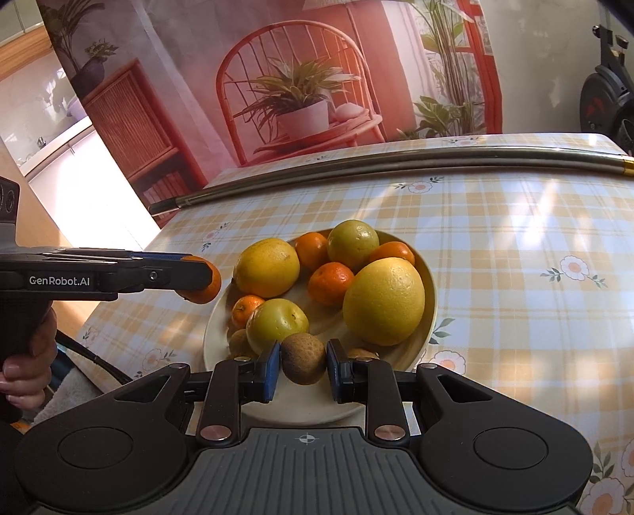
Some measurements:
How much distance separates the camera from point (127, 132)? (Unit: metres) Maybe 0.609 metres.
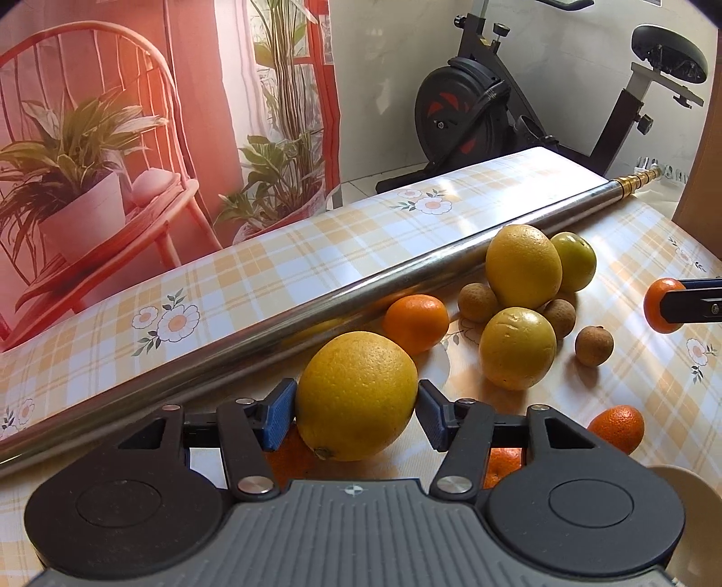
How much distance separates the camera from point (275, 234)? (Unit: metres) Maybe 0.318 metres.
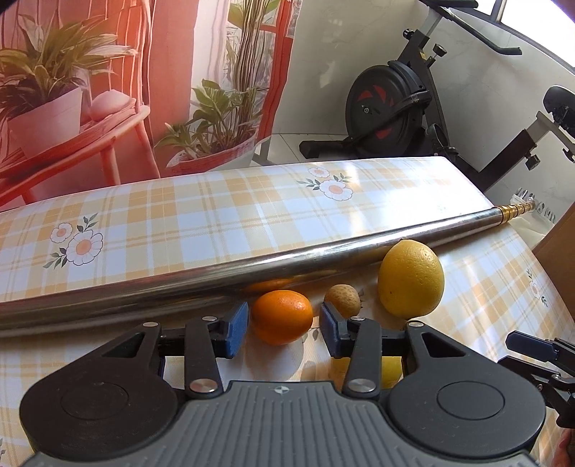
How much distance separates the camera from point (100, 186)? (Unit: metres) Maybe 0.432 metres.
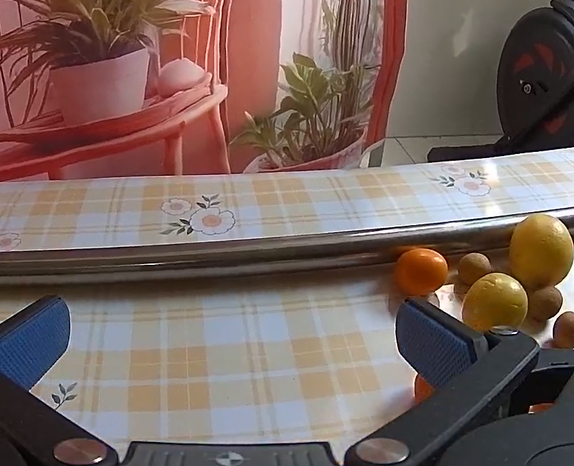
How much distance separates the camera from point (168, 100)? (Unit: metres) Maybe 0.678 metres.
